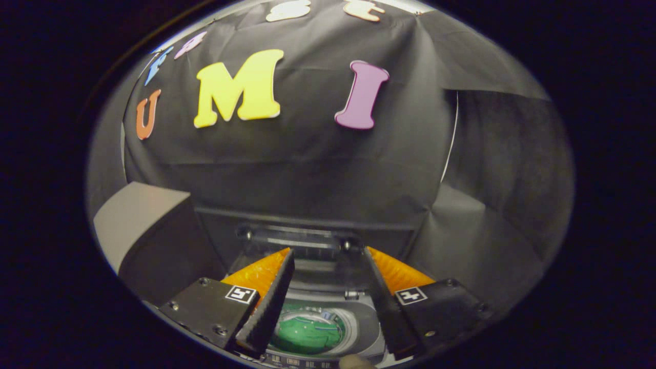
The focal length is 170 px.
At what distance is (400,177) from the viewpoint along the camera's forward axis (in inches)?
22.98

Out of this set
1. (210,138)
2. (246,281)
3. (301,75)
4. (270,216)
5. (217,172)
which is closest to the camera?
(246,281)

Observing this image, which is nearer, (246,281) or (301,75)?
(246,281)

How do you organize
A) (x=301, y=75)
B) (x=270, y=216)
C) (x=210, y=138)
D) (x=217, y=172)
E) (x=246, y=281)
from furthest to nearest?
(x=270, y=216) > (x=217, y=172) > (x=210, y=138) > (x=301, y=75) > (x=246, y=281)

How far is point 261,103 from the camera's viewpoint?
43.1 centimetres

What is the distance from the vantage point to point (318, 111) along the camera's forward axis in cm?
48.6

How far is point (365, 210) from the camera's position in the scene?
692mm

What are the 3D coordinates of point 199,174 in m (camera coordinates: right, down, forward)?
(-0.568, -0.060, 0.530)

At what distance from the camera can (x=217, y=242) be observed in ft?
2.257

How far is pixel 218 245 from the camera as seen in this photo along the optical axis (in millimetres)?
695

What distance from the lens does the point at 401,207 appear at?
61.9cm

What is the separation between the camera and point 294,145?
538 millimetres

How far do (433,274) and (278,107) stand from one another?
0.920 m

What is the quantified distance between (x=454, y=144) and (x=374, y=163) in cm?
32.7

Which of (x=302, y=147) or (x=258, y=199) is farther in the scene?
(x=258, y=199)

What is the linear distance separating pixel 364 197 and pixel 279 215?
375mm

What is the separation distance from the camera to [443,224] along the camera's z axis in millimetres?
500

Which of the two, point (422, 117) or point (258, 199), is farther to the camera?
point (258, 199)

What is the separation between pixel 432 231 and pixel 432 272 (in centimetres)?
20.9

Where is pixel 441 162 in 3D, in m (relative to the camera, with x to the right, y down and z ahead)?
(0.401, -0.102, 0.507)

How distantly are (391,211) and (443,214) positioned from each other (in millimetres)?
217

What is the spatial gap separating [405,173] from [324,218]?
400mm

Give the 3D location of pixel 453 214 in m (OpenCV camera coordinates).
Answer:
(0.432, 0.113, 0.464)
